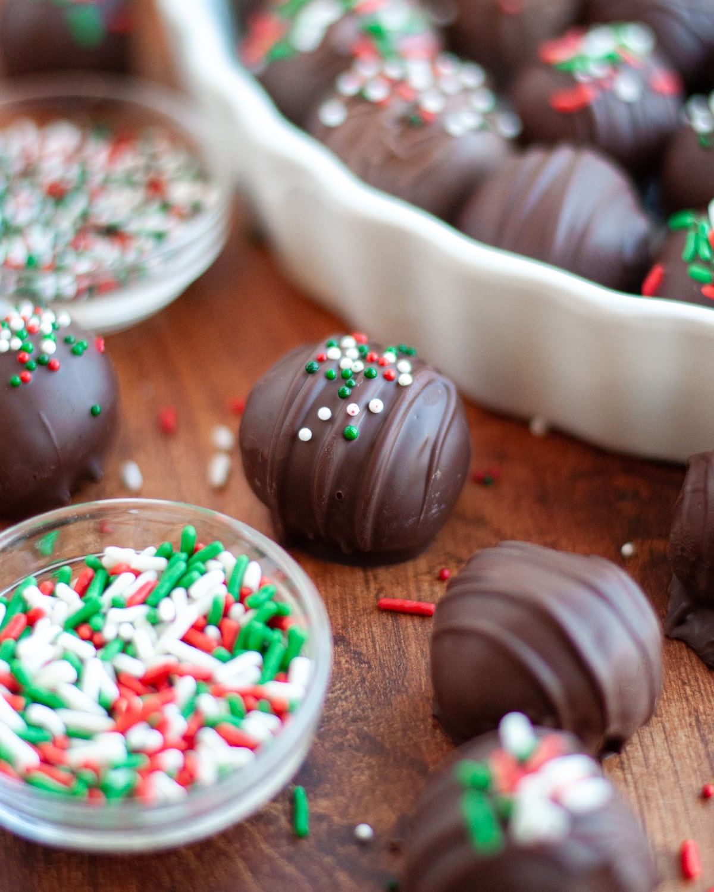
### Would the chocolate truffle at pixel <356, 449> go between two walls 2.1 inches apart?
yes

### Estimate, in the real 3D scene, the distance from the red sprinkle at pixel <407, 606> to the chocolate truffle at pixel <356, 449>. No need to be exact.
roughly 1 inch

